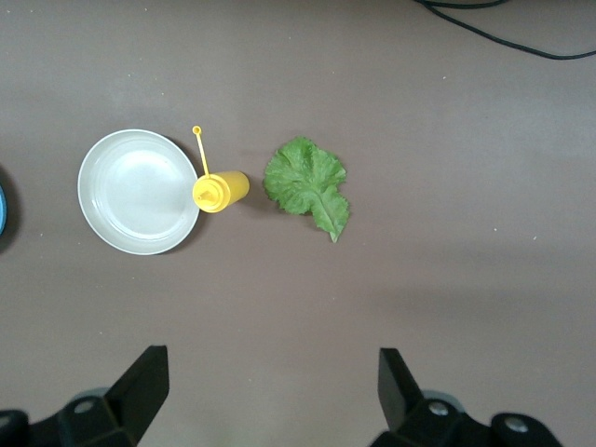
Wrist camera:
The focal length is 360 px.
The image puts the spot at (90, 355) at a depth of 64.7 centimetres.
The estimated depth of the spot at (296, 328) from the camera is 61.9 centimetres.
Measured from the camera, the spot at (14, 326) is 64.4 centimetres away.
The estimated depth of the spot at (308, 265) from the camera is 59.9 centimetres.
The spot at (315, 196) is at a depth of 56.2 centimetres.
